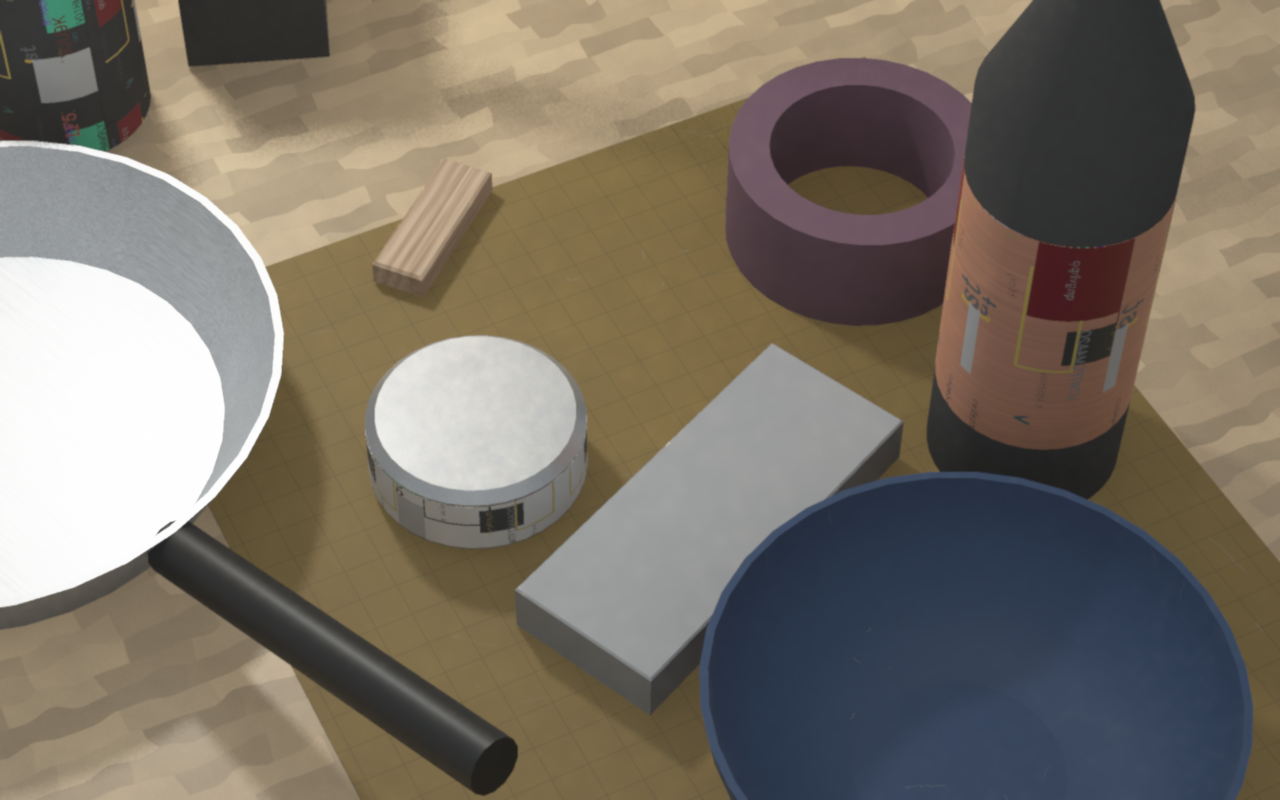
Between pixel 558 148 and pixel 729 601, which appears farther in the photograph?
pixel 558 148

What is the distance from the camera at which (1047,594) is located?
3.321 feet

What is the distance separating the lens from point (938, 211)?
3.616 ft

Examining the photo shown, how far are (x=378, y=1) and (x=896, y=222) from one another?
29.3 centimetres

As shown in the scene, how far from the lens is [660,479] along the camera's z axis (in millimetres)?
1043

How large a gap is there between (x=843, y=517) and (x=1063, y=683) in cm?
10.1

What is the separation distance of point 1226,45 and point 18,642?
597 mm

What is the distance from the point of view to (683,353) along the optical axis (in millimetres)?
1116

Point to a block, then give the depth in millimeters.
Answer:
[432, 227], 1143 millimeters

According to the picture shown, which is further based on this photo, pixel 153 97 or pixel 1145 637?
pixel 153 97

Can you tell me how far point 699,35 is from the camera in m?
1.241

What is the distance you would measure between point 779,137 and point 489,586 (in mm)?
240

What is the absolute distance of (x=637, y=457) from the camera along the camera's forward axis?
42.53 inches

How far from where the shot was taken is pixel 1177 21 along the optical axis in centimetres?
125.0

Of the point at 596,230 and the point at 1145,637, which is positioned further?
the point at 596,230

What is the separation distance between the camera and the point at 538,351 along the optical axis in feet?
3.510

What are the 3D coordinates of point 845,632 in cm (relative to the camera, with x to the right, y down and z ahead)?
(7.6, 8.5, 100.9)

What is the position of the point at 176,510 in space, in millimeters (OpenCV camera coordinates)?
(-178, 42, 1056)
